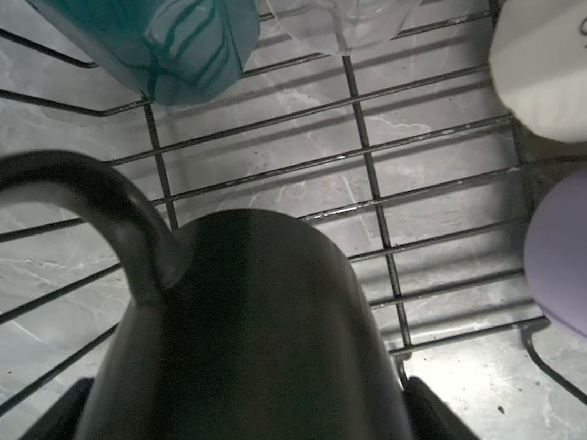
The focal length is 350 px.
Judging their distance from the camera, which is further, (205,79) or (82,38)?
(205,79)

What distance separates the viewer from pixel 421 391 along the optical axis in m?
0.083

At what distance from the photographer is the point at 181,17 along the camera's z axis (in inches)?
4.09

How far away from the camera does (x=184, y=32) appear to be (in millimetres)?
111

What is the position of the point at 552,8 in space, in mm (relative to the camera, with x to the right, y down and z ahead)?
(101, -79, 148)

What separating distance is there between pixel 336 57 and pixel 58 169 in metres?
0.183

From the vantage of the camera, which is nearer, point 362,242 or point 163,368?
point 163,368

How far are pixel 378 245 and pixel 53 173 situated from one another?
18.7 centimetres

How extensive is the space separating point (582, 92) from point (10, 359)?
0.320 metres

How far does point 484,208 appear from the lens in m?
0.222

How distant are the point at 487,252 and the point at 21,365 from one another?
0.953 feet

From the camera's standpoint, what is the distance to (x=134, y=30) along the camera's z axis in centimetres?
10.1

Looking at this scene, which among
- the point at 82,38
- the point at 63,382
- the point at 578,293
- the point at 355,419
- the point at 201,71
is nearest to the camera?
the point at 355,419

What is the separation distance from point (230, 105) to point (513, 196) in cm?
17.4

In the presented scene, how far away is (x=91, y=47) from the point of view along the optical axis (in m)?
0.111

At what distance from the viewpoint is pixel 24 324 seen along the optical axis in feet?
0.665

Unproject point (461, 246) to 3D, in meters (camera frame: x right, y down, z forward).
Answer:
(0.097, 0.014, 0.223)

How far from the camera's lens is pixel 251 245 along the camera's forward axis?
0.298 ft

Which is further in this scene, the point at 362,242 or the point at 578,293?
the point at 362,242

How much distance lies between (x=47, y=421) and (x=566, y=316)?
8.34 inches

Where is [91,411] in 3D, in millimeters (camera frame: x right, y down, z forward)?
(-38, 33, 63)

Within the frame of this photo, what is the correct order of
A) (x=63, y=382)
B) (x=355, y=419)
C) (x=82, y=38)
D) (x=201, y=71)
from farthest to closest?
(x=63, y=382) > (x=201, y=71) > (x=82, y=38) > (x=355, y=419)

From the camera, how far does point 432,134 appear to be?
211 millimetres
